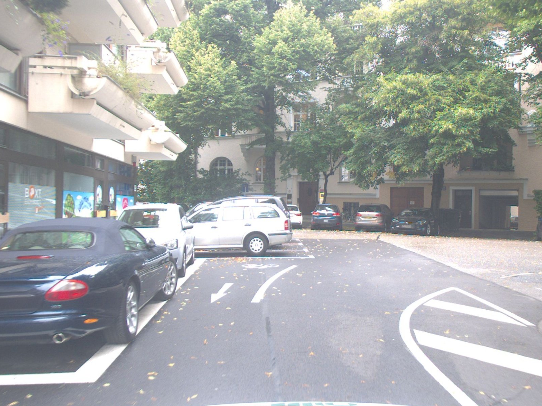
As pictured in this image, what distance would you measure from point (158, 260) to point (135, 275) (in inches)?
52.7

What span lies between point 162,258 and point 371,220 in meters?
23.9

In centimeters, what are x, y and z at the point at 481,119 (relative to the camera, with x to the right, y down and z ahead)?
(1004, -381, 2578)

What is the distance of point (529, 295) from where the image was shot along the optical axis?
30.6ft

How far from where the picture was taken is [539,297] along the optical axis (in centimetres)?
913

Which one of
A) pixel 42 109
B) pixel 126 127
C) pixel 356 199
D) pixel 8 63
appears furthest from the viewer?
pixel 356 199

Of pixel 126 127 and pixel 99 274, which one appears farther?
pixel 126 127

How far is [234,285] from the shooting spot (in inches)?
390

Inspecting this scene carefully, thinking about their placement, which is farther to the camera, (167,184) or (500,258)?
(167,184)

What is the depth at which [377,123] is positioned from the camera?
3278 cm

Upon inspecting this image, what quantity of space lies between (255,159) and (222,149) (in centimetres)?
332

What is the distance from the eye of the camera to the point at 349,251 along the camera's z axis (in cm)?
1677

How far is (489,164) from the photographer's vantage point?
36.2 m

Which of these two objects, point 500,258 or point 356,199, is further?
point 356,199

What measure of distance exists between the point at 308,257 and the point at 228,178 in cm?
2393

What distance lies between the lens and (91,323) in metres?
4.96

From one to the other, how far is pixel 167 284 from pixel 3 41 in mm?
4015

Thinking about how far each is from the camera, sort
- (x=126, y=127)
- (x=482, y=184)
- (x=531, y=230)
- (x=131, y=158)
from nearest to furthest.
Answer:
(x=126, y=127) → (x=131, y=158) → (x=531, y=230) → (x=482, y=184)

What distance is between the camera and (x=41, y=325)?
481 centimetres

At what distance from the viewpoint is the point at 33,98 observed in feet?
38.8

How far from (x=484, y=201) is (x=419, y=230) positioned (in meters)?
14.1

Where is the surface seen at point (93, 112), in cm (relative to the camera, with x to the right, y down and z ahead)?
(-386, -187, 1202)

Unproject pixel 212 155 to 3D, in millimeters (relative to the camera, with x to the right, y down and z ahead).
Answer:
(-4991, -3843, 46945)
